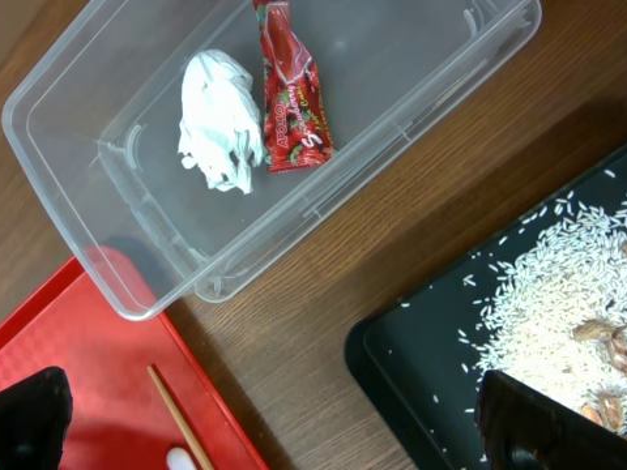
where's the white tissue seen at (220, 115) from the tool tip, lateral vertical and depth
1: 1.6 in left, 0.8 in up and 10.0 in forward 2: 1.6 in right, 0.8 in up and 10.0 in forward
1
What distance along the pointing axis separates the jaws from the red wrapper?
1: 30.0 in 2: 13.9 in 3: 20.4 in 4: 9.5 in
4
left/right distance from the fingertips to the black tray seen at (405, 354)
1: 3.7 in right 2: 3.7 in left
1
